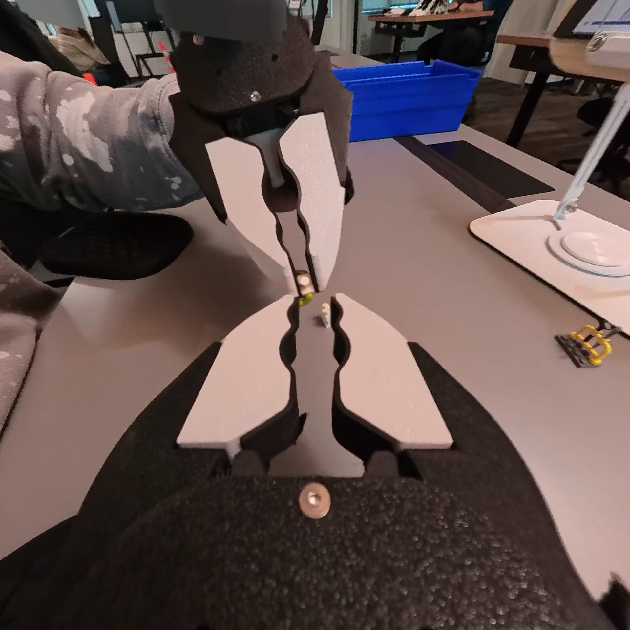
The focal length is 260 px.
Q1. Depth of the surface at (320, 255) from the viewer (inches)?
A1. about 5.4 inches

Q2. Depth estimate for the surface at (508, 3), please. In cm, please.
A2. about 249.9 centimeters

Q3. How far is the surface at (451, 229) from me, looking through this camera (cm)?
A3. about 35.5 centimeters

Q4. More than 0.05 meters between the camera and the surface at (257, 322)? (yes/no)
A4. yes

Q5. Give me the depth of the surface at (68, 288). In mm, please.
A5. about 312 millimeters

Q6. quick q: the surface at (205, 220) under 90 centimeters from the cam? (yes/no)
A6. yes

